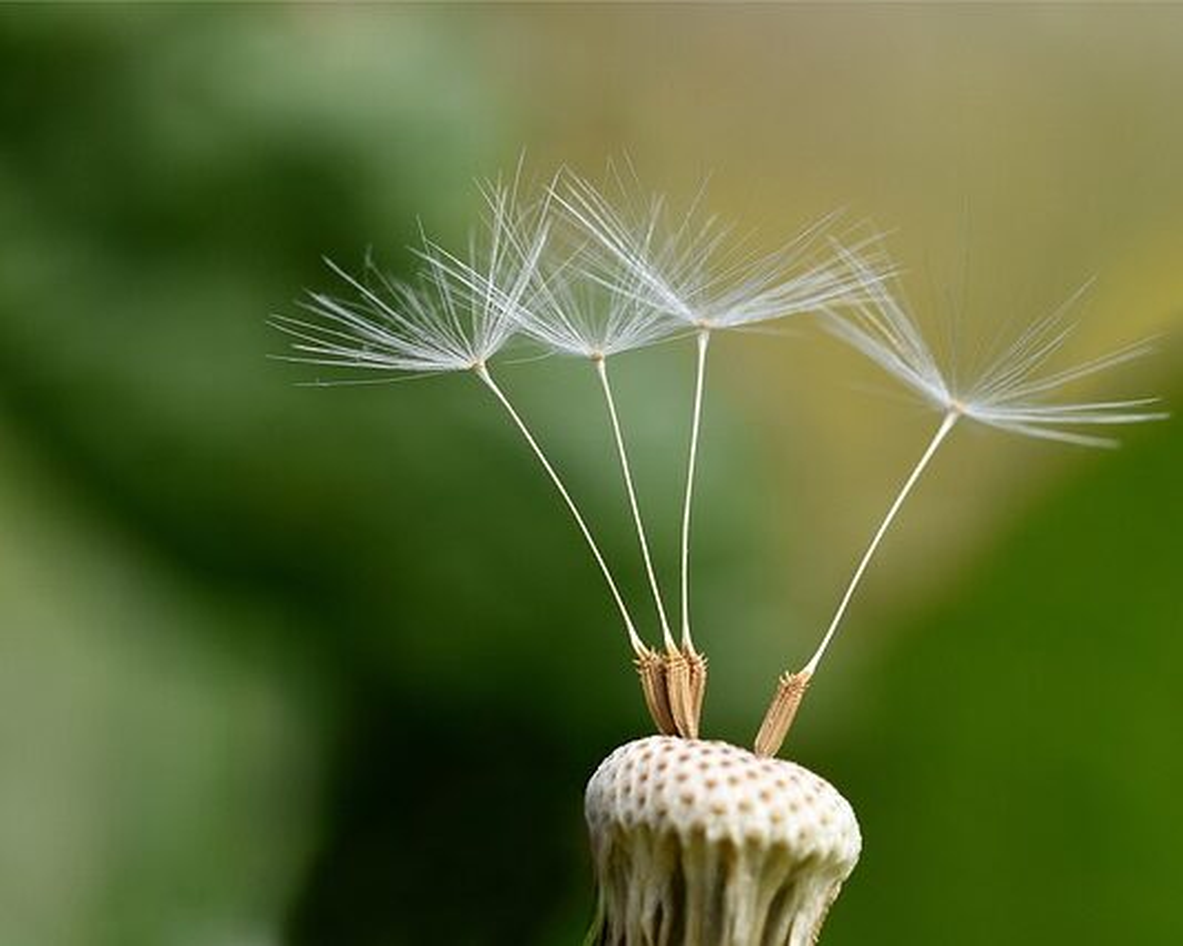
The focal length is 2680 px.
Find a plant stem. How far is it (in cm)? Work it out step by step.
Pixel: (690, 479)
Opposite edges: (683, 648), (703, 328)
Span in the image = √((703 - 683)² + (648 - 328)²) = 321 px
Real span ≈ 1.1 cm
Distance from the camera = focal length · real span / span in the image = 2680 · 1.1 / 321 = 9.2 cm
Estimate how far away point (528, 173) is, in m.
0.10
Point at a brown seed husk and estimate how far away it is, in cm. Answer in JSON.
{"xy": [780, 712], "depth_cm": 8.4}
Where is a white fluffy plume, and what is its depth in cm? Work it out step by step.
Pixel: (998, 379)
Opposite edges: (829, 313), (1157, 419)
Span in the image = √((1157 - 829)² + (419 - 313)²) = 345 px
Real span ≈ 1.2 cm
Distance from the camera = focal length · real span / span in the image = 2680 · 1.2 / 345 = 9.3 cm
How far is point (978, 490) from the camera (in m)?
0.10
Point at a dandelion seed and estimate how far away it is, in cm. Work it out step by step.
Pixel: (701, 306)
Opposite edges: (692, 204), (696, 727)
Span in the image = √((696 - 692)² + (727 - 204)²) = 523 px
Real span ≈ 1.8 cm
Distance from the camera = focal length · real span / span in the image = 2680 · 1.8 / 523 = 9.2 cm
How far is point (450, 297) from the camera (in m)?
0.09
